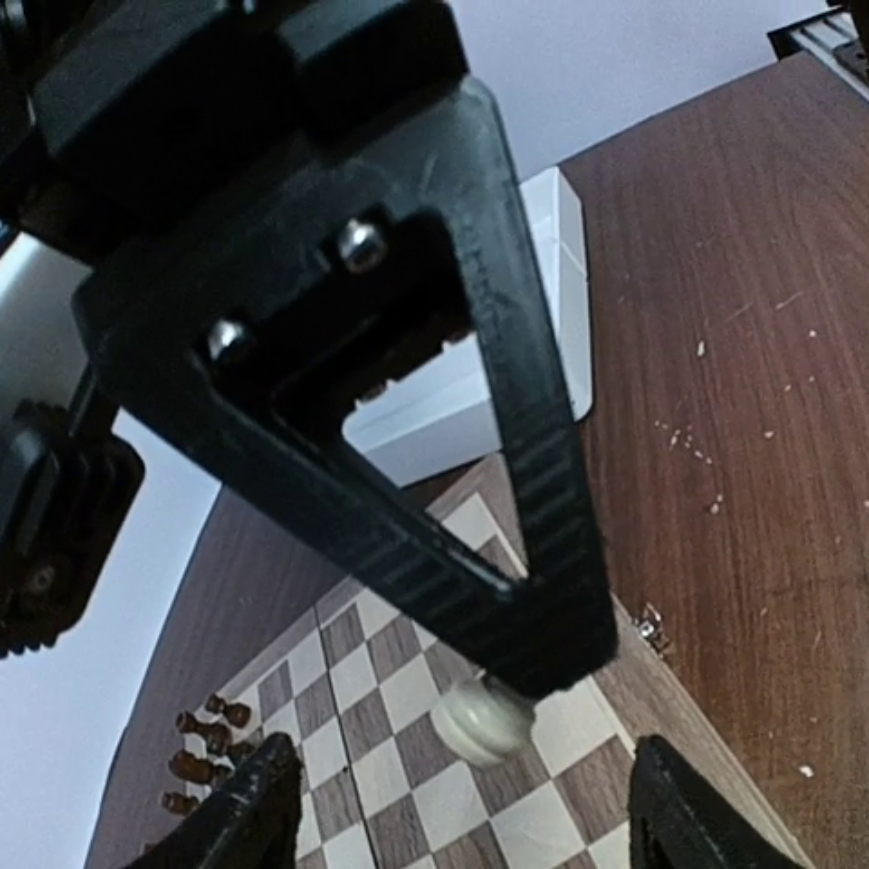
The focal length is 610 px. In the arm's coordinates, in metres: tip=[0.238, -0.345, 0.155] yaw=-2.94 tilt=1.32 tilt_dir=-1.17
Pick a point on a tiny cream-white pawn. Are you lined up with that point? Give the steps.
Tiny cream-white pawn: at (482, 719)
Where the gripper would land if lowered vertically: (718, 845)
Gap right in the image ≈ 0.013 m (as if seen from straight overhead; perspective puts the point's pixel left of the landing spot)
Gap up in the image ≈ 0.002 m
Image right, in the arm's axes = (cos(yaw), sin(yaw)) = (cos(-2.94), sin(-2.94)) = (-0.980, -0.200)
Image up, in the arm's axes = (-sin(yaw), cos(yaw)) = (0.200, -0.980)
Move = gap right × image right + gap up × image up = 0.013 × (-0.980, -0.200) + 0.002 × (0.200, -0.980) = (-0.012, -0.005) m
Target = tip + move = (0.238, -0.345) + (-0.012, -0.005) = (0.226, -0.350) m
Length of the move = √((-0.012)² + (-0.005)²) = 0.013 m
Lined up (within 0.02 m)? 0.013 < 0.02, so yes
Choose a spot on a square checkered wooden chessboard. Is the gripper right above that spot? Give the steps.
Square checkered wooden chessboard: at (353, 679)
Where the gripper would land if lowered vertically: (718, 845)
Gap right in the image ≈ -0.156 m
Gap up in the image ≈ 0.104 m
Image right, in the arm's axes = (cos(yaw), sin(yaw)) = (cos(-2.94), sin(-2.94)) = (-0.980, -0.200)
Image up, in the arm's axes = (-sin(yaw), cos(yaw)) = (0.200, -0.980)
Move = gap right × image right + gap up × image up = -0.156 × (-0.980, -0.200) + 0.104 × (0.200, -0.980) = (0.174, -0.071) m
Target = tip + move = (0.238, -0.345) + (0.174, -0.071) = (0.412, -0.416) m
Length of the move = √(0.174² + (-0.071)²) = 0.188 m
Lined up (within 0.02 m)? 0.188 ≥ 0.02, so no
